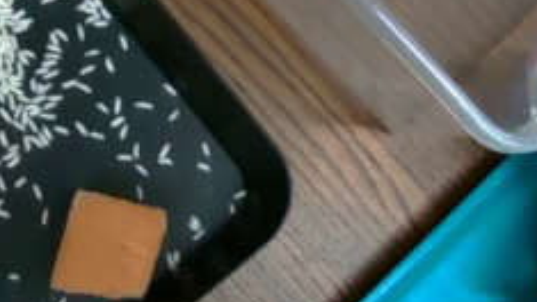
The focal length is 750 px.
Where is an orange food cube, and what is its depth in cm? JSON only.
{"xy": [115, 227], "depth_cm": 28.5}
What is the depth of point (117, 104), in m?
0.305
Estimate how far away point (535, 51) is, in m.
0.314
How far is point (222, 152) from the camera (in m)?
0.309
